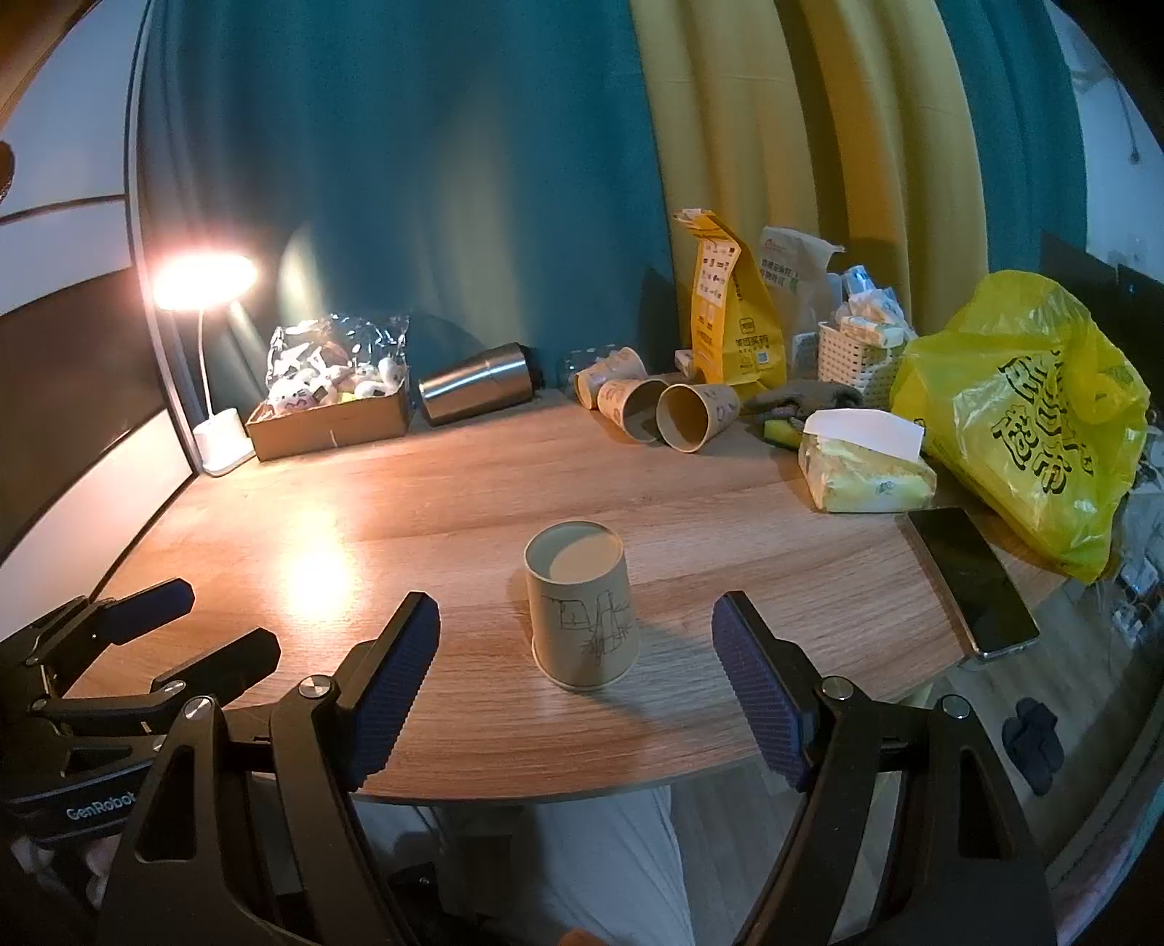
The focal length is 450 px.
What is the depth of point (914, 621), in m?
0.24
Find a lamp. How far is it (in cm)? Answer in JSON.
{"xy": [224, 444], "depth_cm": 55.2}
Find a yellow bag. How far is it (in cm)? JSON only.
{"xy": [737, 340], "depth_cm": 50.8}
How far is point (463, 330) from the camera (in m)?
0.67
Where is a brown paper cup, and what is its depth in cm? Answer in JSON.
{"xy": [575, 563], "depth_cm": 23.5}
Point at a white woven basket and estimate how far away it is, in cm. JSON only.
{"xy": [863, 366], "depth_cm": 42.9}
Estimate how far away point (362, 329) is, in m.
0.60
